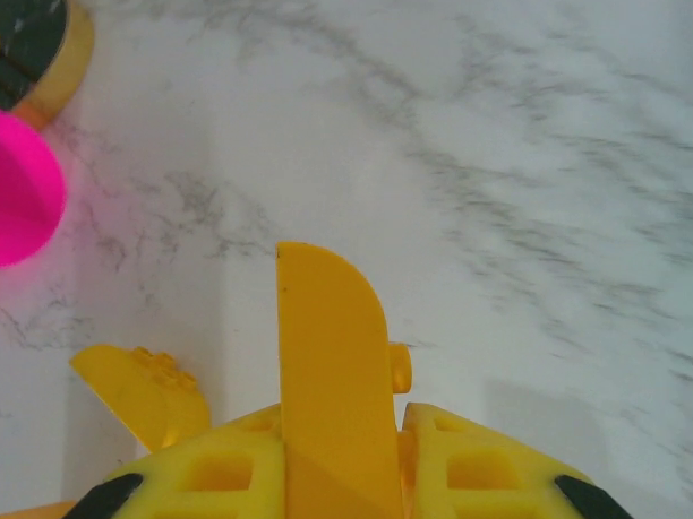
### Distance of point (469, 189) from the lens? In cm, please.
Relative to the camera, point (469, 189) sits at a depth of 20.7 cm.

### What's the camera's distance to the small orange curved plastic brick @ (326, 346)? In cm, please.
Measured from the camera, the small orange curved plastic brick @ (326, 346) is 7.5 cm away.

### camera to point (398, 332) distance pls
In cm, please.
The range from the camera to point (398, 332) is 19.3 cm.

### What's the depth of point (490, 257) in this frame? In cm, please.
The camera is separated from point (490, 257) by 19.4 cm.

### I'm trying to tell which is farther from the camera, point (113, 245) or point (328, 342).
Out of point (113, 245) and point (328, 342), the one further from the camera is point (113, 245).

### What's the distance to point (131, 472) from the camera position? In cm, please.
The camera is separated from point (131, 472) by 6.4 cm.

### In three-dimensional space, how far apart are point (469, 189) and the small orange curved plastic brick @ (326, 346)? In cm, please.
As the crow flies, point (469, 189) to the small orange curved plastic brick @ (326, 346) is 15.2 cm.

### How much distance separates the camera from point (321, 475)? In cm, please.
Judging by eye, point (321, 475) is 6.6 cm from the camera.

